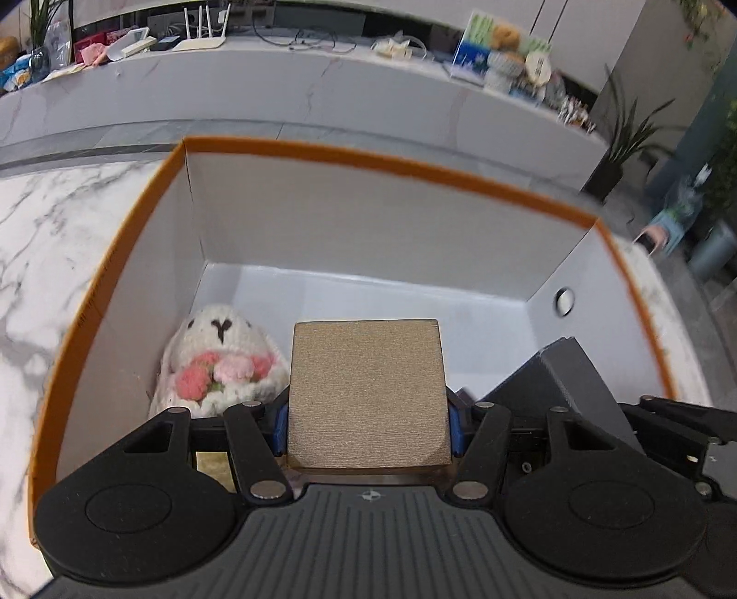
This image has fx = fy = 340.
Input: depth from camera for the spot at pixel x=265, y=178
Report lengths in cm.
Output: 19.1 centimeters
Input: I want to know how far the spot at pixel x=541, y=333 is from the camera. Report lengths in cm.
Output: 27.8 centimeters
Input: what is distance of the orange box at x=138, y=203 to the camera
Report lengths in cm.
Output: 13.1 centimeters
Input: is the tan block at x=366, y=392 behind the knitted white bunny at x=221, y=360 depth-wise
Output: no
